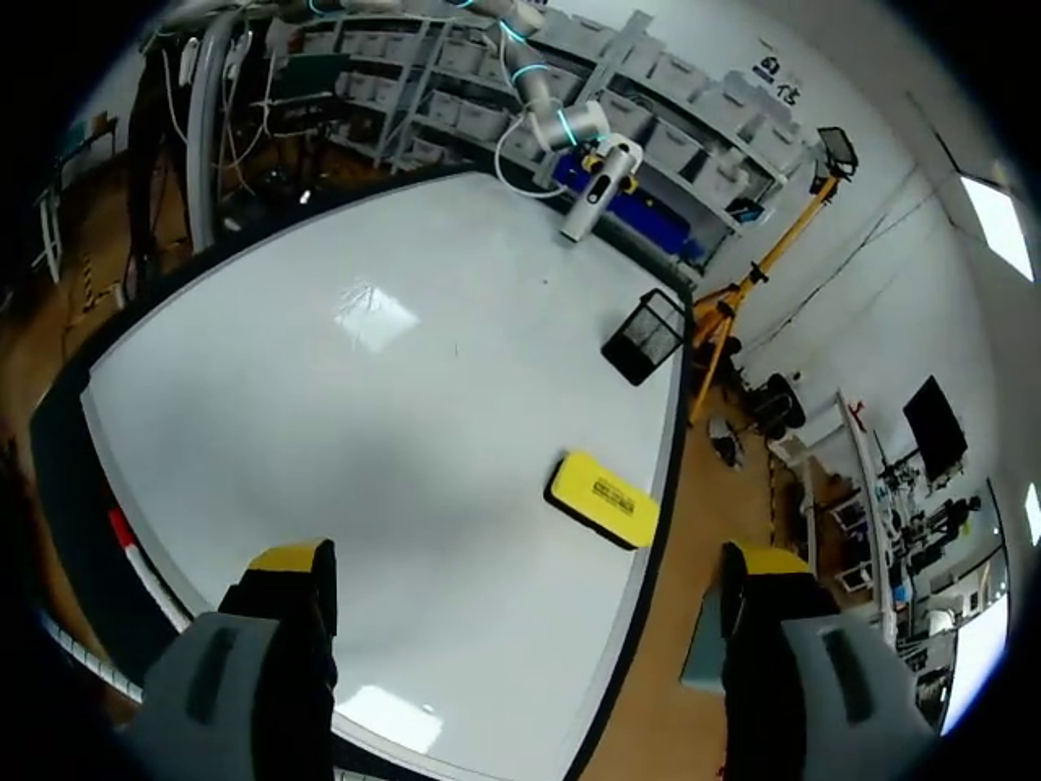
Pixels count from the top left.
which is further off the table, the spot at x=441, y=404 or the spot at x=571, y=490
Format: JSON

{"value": "spot at x=571, y=490"}

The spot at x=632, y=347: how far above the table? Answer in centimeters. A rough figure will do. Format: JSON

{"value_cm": 4}

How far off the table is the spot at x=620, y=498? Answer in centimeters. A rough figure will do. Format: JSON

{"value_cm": 3}

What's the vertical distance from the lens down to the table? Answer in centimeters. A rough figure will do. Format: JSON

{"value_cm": 26}

